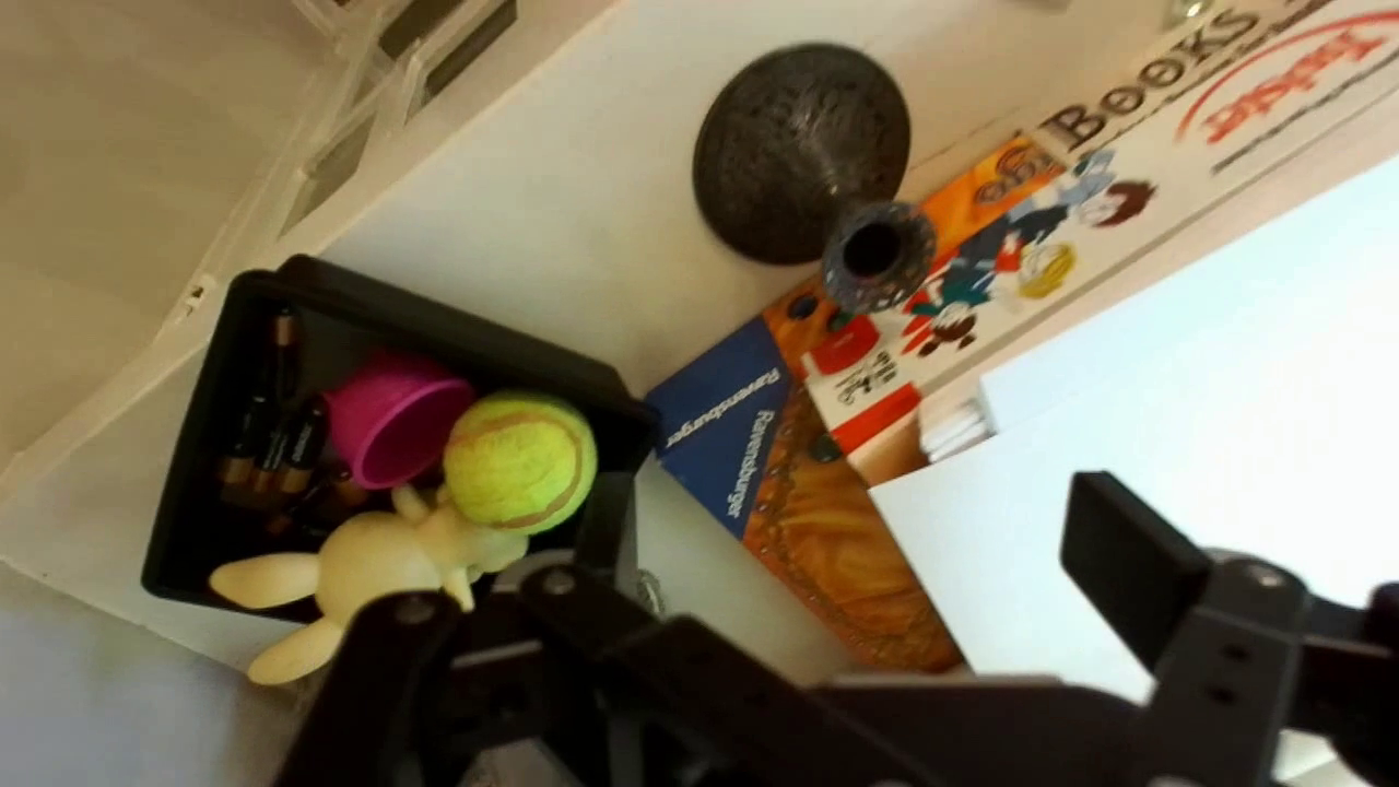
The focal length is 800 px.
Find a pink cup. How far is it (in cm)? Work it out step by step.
Location: (399, 420)
Endpoints: (340, 460), (451, 373)
Span in pixels = sqrt((451 - 340)^2 + (460 - 373)^2) = 141 px
True span ≈ 5.5 cm
Depth = focal length * true span / span in pixels = 800 * 5.5 / 141 = 31.2 cm
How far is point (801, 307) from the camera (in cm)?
36.5
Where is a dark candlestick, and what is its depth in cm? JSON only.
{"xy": [803, 154], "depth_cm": 31.7}
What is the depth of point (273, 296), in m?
0.275
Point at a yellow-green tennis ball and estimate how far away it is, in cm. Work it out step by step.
Location: (519, 461)
Endpoints: (503, 531), (535, 394)
Span in pixels = sqrt((535 - 503)^2 + (531 - 394)^2) = 141 px
True span ≈ 5.7 cm
Depth = focal length * true span / span in pixels = 800 * 5.7 / 141 = 32.3 cm
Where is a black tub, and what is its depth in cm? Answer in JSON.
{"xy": [470, 338], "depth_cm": 31.2}
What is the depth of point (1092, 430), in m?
0.292
